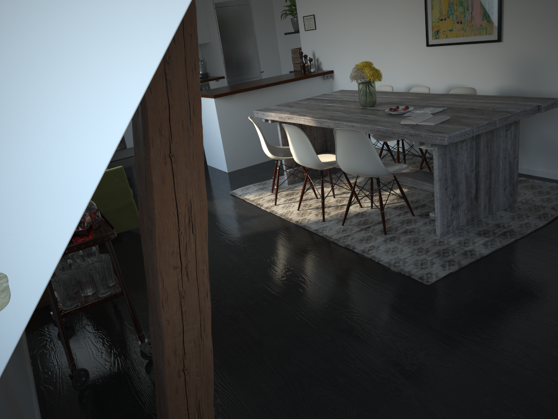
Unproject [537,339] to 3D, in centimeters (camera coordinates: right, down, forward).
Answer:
(119, 60, 222)

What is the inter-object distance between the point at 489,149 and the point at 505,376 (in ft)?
5.92

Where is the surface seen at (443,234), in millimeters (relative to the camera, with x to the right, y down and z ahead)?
(1127, 172, 3314)

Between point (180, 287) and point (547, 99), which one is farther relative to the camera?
point (547, 99)

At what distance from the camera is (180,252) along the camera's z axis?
4.42 feet

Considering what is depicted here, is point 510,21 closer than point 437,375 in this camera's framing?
No

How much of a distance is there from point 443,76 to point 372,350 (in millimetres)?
3314

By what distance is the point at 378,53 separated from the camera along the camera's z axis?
17.6 ft

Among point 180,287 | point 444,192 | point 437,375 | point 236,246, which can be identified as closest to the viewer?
point 180,287

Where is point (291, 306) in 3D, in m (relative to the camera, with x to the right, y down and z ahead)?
(0.07, 0.56, 2.78)

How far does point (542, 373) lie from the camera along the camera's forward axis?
2018 mm

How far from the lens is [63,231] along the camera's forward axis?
654mm

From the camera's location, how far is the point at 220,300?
9.73 feet

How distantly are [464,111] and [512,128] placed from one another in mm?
410

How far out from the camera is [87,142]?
25.3 inches

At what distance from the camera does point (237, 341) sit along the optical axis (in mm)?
2537

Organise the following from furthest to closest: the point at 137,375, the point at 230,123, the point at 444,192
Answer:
the point at 230,123
the point at 444,192
the point at 137,375

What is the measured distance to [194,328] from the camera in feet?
4.68

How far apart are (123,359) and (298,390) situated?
39.0 inches

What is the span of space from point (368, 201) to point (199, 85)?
306 cm

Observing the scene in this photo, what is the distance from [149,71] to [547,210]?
138 inches

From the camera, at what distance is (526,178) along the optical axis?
163 inches

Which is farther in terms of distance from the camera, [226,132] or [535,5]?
[226,132]
